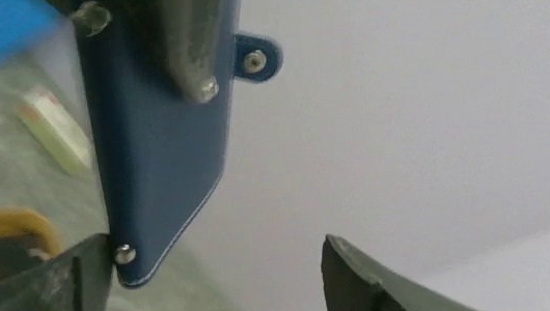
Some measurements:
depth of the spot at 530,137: 75.4 cm
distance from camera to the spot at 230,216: 81.9 cm
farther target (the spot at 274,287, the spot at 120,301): the spot at 274,287
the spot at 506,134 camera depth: 75.2 cm
